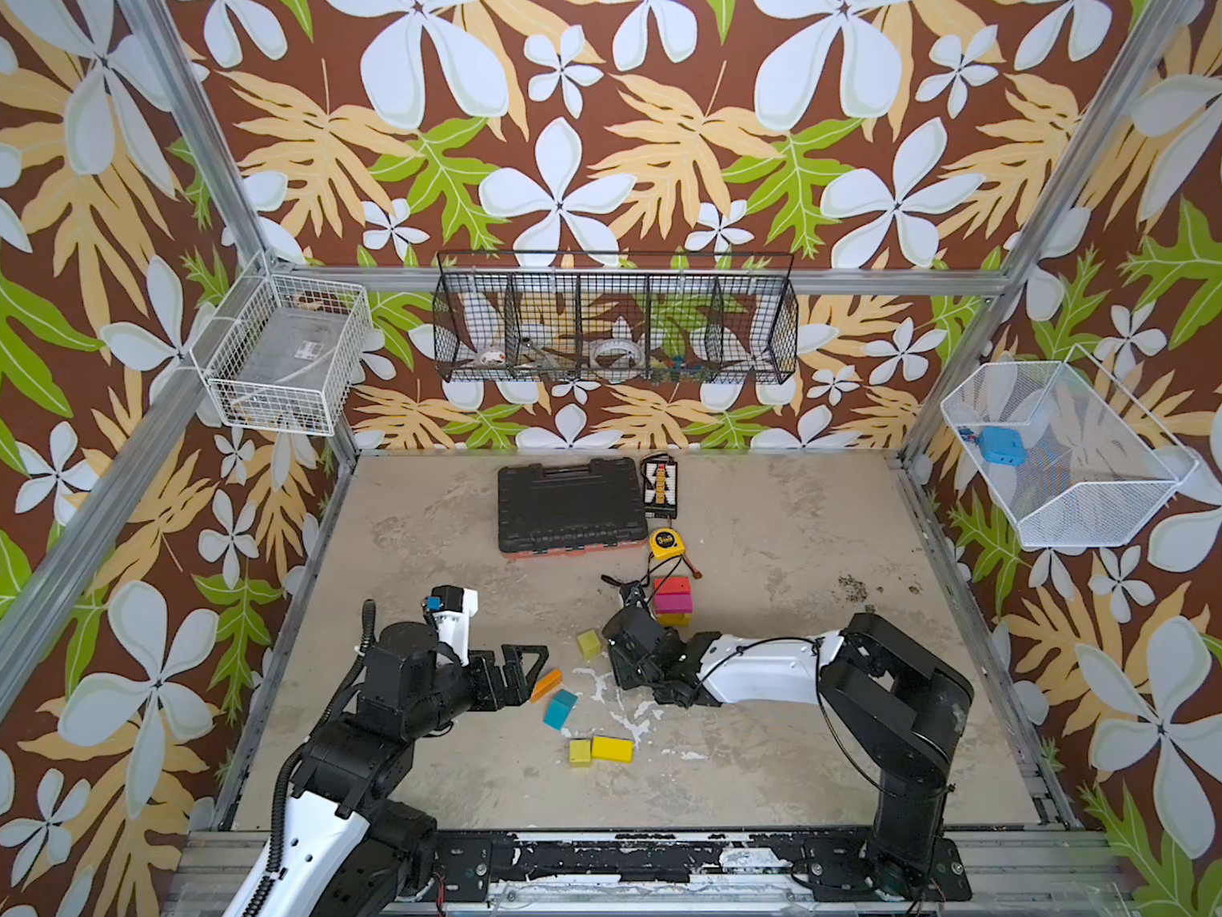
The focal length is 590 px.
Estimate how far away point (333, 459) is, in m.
1.225
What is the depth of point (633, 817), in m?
0.802
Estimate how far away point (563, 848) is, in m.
0.774
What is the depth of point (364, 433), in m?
1.233
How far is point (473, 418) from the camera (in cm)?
120.2
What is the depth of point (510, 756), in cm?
85.0
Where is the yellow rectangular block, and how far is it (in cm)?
(618, 750), 84.4 cm
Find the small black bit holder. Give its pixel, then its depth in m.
(659, 472), 1.177 m
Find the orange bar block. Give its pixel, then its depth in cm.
(549, 682), 89.1 cm
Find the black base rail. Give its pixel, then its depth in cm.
(820, 866), 75.6 cm
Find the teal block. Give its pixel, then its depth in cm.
(561, 706), 87.1 cm
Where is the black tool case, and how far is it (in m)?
(596, 507), 1.092 m
